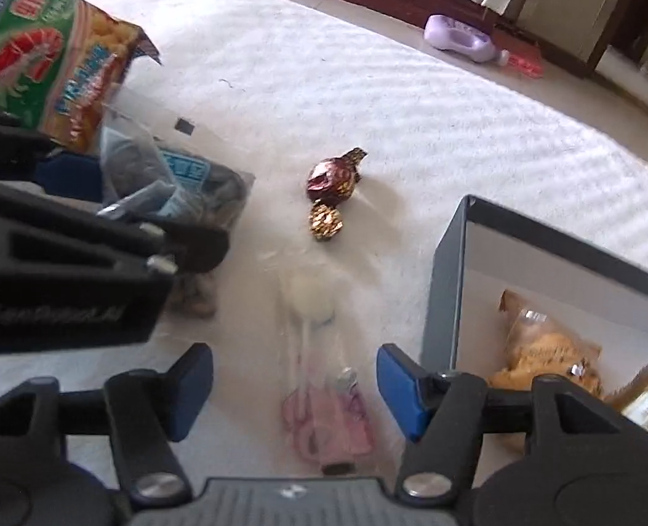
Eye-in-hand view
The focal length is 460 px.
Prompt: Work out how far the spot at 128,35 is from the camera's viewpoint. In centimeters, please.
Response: 21.6 centimeters

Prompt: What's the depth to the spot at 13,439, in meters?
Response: 0.057 meters

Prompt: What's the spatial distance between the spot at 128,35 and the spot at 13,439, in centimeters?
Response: 23.1 centimeters

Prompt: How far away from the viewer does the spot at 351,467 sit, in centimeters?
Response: 15.8 centimeters

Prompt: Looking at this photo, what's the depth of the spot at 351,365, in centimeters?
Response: 18.2 centimeters

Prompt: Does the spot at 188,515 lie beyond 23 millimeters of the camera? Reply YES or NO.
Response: YES

